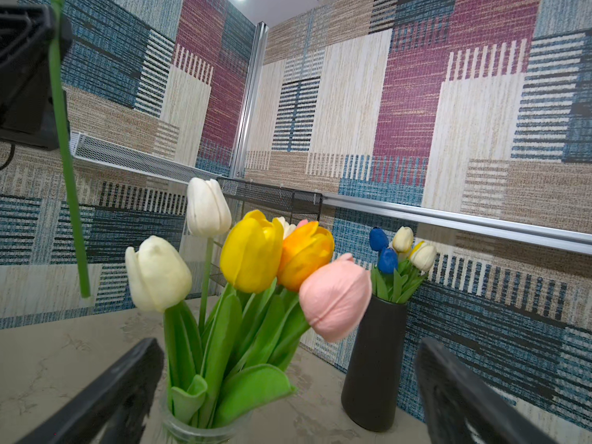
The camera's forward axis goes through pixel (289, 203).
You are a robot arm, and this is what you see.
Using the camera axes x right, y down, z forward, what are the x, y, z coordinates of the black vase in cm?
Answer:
(14.9, 28.7, 47.0)
